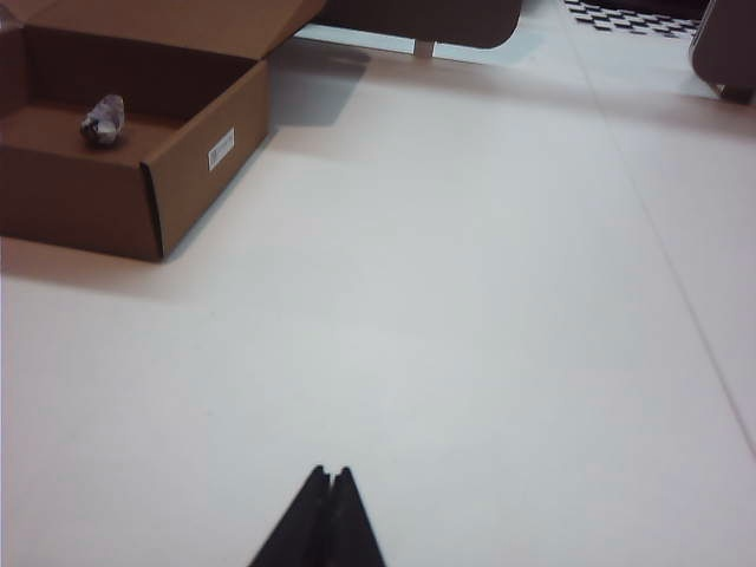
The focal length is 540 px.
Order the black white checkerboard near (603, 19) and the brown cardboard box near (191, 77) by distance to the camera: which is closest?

The brown cardboard box

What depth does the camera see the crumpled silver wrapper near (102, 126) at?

39.7 cm

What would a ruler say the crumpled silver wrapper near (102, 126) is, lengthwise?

4.2 cm

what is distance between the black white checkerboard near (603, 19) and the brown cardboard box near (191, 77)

75.2 cm

